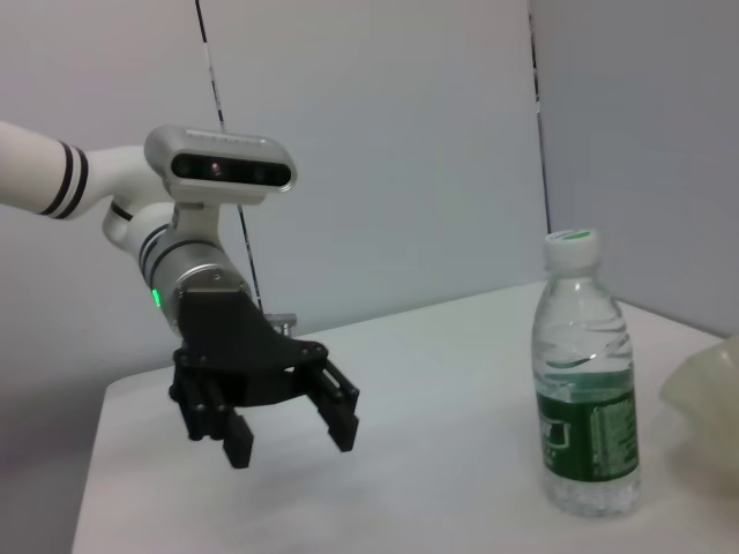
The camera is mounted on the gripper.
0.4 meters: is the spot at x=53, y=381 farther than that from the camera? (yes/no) Yes
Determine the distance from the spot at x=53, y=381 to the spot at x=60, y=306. About 0.091 meters, straight-line.
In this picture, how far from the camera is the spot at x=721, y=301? Looks like 0.684 meters.
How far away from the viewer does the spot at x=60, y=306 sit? Depth: 0.817 meters.
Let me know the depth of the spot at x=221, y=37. Roughly 0.801 meters.
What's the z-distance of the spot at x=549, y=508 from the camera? About 0.462 meters from the camera.
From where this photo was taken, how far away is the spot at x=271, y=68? The camera is 0.822 meters from the spot at x=271, y=68.
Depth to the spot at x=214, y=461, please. The camera is 0.595 meters from the spot at x=214, y=461.
